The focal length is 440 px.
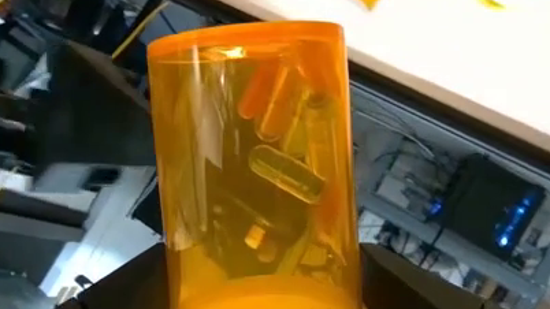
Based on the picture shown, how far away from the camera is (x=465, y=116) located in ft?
1.515

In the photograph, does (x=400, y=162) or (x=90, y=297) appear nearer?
(x=90, y=297)

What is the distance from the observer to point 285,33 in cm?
7.9

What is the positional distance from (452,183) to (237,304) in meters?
2.901

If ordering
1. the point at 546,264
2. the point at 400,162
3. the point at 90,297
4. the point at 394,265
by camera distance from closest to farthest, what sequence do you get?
the point at 90,297 → the point at 394,265 → the point at 546,264 → the point at 400,162

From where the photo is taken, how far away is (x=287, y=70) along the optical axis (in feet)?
0.258

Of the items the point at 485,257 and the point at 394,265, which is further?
the point at 485,257

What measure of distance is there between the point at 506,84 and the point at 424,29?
0.261ft

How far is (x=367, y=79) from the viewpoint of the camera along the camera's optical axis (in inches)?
19.32

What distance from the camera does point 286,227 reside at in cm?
7.8

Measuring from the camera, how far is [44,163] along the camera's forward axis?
14.8cm

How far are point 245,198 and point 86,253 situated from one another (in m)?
3.958

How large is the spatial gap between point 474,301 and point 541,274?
281.5cm

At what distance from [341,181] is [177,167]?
0.099 feet

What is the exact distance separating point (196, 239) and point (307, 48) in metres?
0.040

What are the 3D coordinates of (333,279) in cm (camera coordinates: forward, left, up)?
(8.1, -1.0, -2.3)

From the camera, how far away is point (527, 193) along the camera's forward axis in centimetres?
257.6

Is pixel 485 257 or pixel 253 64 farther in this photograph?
pixel 485 257

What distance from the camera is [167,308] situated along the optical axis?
0.078 m

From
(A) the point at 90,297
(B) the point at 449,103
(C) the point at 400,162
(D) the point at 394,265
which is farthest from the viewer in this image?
(C) the point at 400,162

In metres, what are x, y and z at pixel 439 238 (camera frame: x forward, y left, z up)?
(2.670, -0.952, -0.496)

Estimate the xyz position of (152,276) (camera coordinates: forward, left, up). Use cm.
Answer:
(8.2, 2.4, -2.4)

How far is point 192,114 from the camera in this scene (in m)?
0.077
